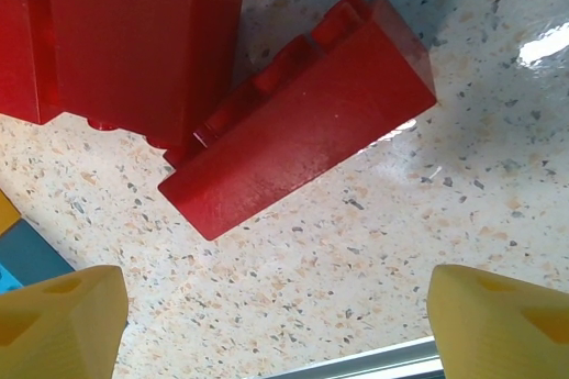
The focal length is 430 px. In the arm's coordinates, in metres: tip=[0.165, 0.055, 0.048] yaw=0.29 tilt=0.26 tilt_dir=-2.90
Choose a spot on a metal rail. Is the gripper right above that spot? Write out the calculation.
Metal rail: pixel (356, 367)
Where the gripper would land: (310, 183)
Gap right in the image ≈ 0.020 m
Gap up in the image ≈ -0.079 m
Image right, in the arm's axes = (cos(yaw), sin(yaw)) = (cos(0.29), sin(0.29)) = (0.958, 0.286)
Image up, in the arm's axes = (-sin(yaw), cos(yaw)) = (-0.286, 0.958)
Move = gap right × image right + gap up × image up = 0.020 × (0.958, 0.286) + (-0.079) × (-0.286, 0.958) = (0.042, -0.070) m
New position = tip + move = (0.165, 0.055) + (0.042, -0.070) = (0.207, -0.015) m
Length of the move = √(0.042² + (-0.070)²) = 0.082 m
Lined up (within 0.02 m)? 0.082 ≥ 0.02, so no
